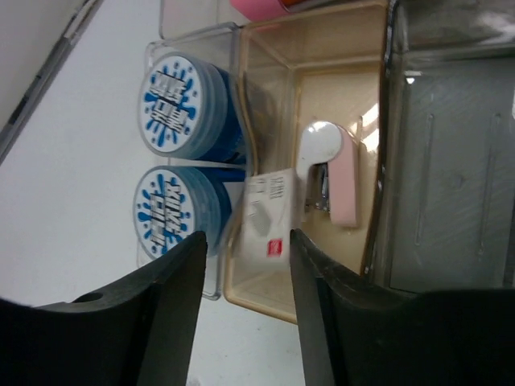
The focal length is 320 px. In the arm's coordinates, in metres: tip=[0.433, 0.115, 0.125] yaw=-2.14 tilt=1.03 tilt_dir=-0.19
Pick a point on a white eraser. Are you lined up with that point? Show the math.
White eraser: pixel (270, 215)
Where the gripper would land, going straight down: (280, 231)
Error right in the picture ≈ -0.007 m
Error up in the picture ≈ 0.009 m
Picture right, in the arm's axes = (cos(yaw), sin(yaw)) = (cos(-2.14), sin(-2.14)) = (-0.539, -0.842)
Picture up, in the arm's axes = (-sin(yaw), cos(yaw)) = (0.842, -0.539)
Move = error right × picture right + error up × picture up = -0.007 × (-0.539, -0.842) + 0.009 × (0.842, -0.539) = (0.011, 0.001) m
New position = tip + move = (0.433, 0.115) + (0.011, 0.001) = (0.444, 0.116) m
Length of the move = √(0.011² + 0.001²) = 0.011 m
Lined up (within 0.02 m)? 0.011 < 0.02, so yes
